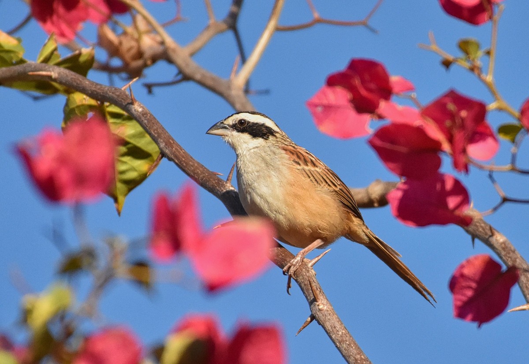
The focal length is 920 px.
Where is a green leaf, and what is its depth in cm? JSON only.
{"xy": [129, 147], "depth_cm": 49.0}
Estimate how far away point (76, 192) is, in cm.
28.4
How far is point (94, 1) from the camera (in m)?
0.53
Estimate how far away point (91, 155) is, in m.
0.28
